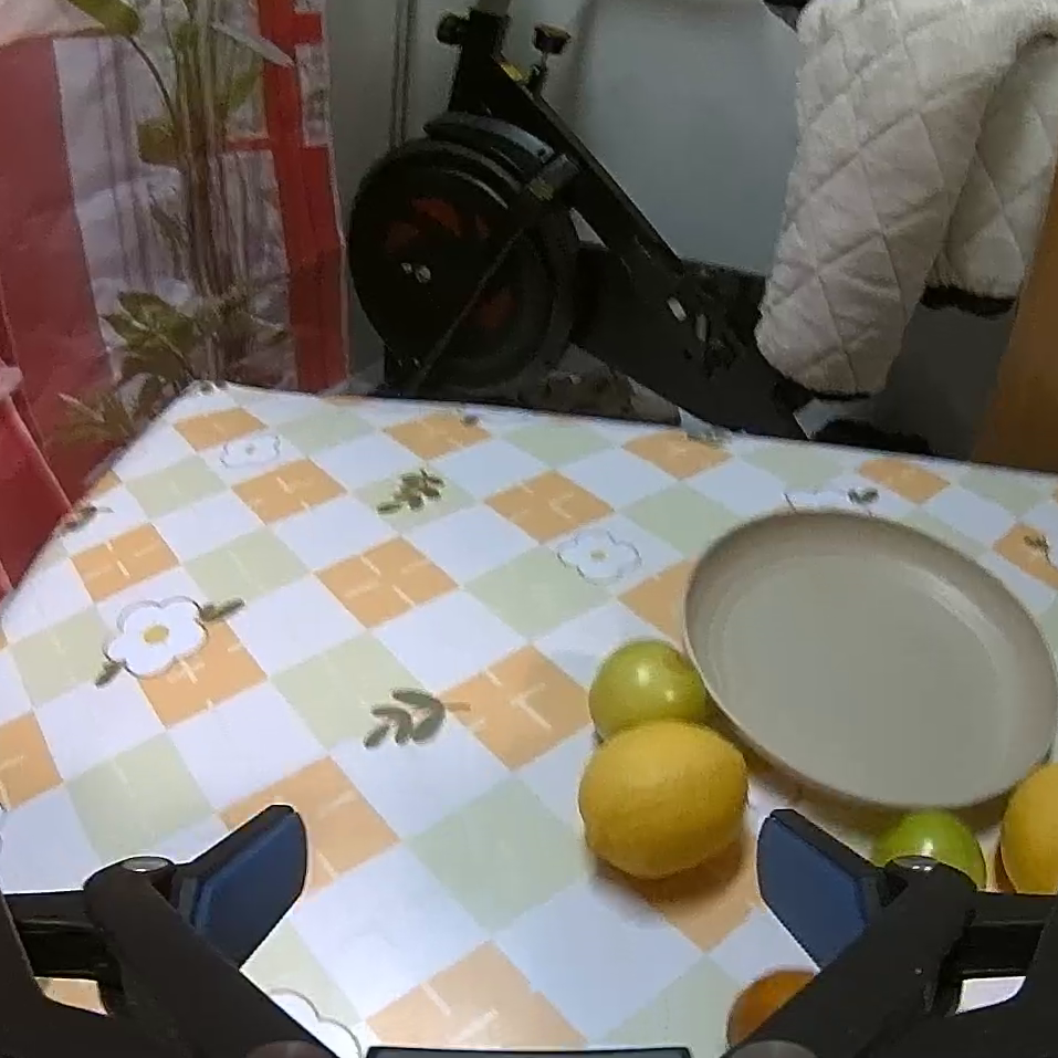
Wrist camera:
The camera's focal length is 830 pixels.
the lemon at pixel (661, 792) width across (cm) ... 6.2
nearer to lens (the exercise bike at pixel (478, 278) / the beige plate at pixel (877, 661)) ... beige plate
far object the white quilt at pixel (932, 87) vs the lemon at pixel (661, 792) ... white quilt
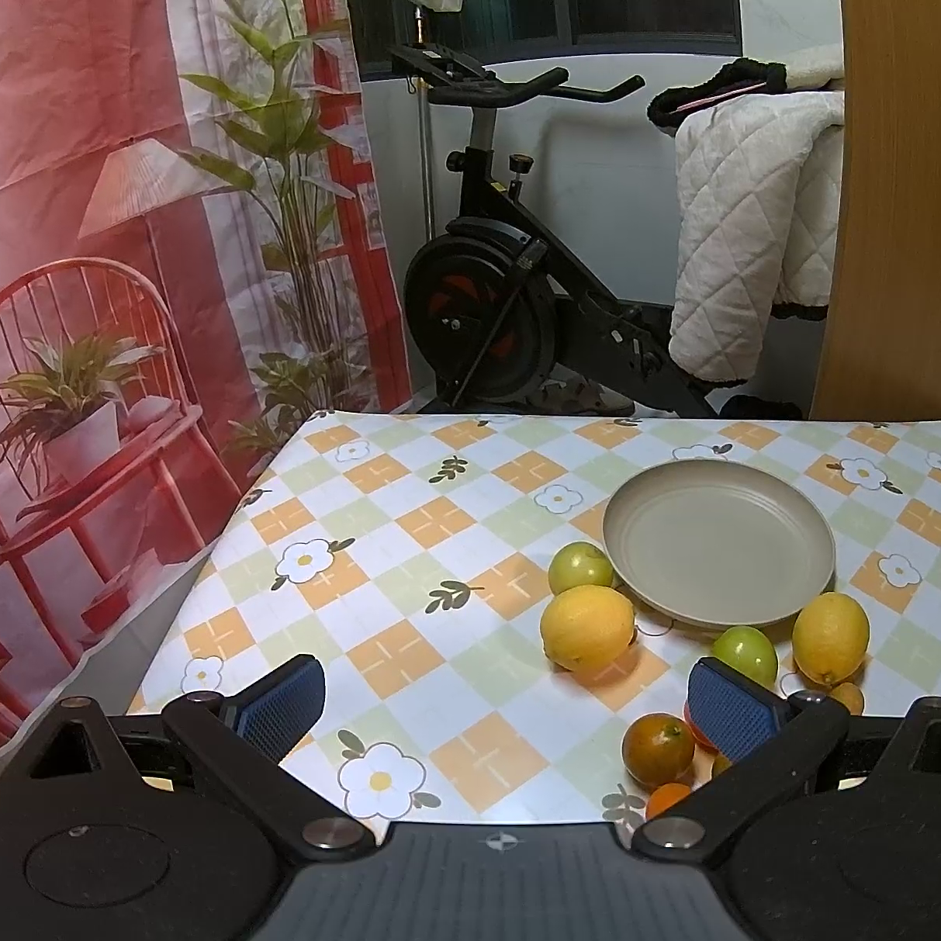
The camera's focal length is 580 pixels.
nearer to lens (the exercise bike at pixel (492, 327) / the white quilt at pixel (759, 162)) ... white quilt
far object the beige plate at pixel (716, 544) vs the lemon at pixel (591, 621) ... beige plate
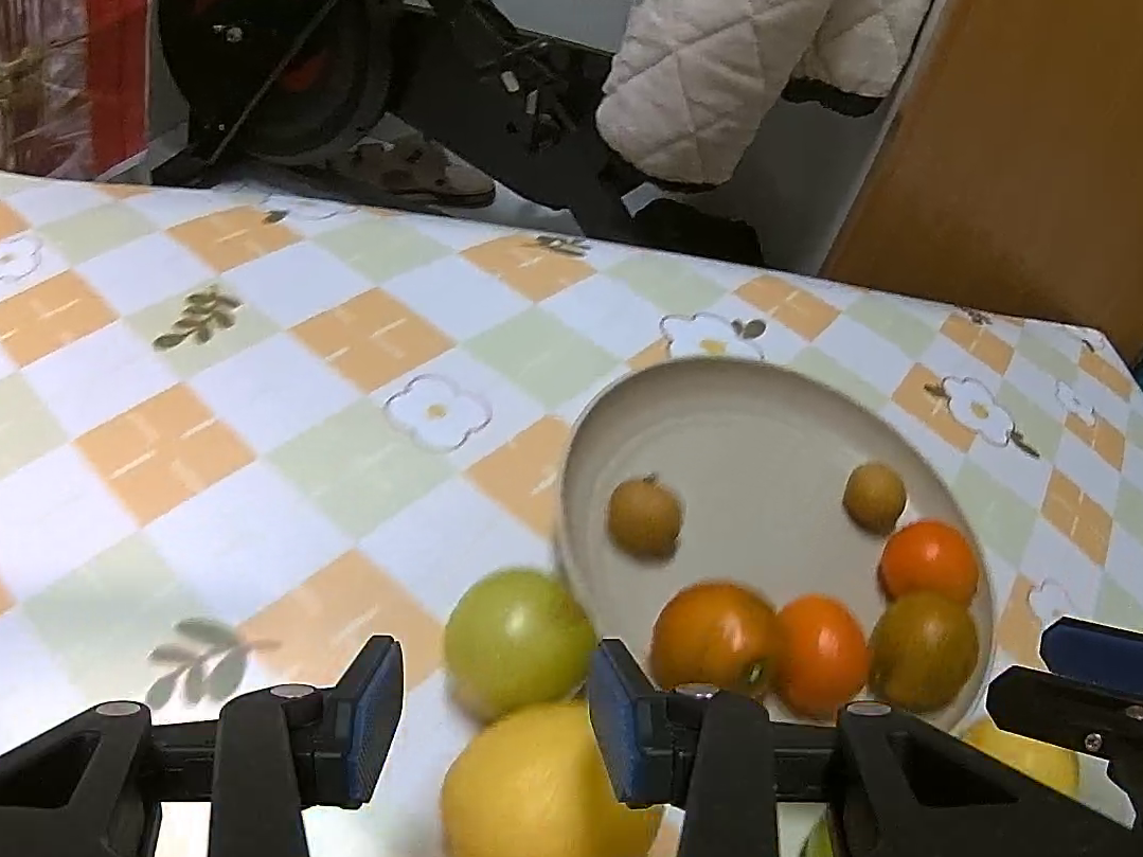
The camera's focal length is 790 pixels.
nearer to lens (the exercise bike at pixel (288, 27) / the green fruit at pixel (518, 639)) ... green fruit
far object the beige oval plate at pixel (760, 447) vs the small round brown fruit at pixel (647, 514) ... beige oval plate
